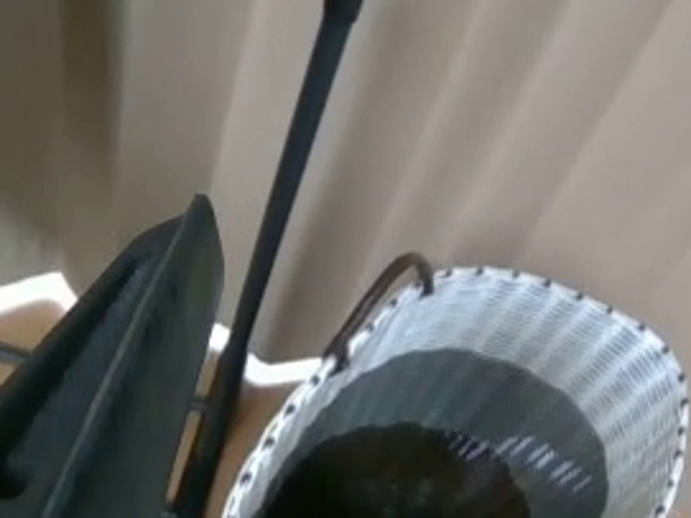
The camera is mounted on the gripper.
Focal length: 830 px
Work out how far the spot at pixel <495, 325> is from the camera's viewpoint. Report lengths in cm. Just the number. 96.6
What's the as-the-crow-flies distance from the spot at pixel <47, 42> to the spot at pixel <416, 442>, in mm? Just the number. 667
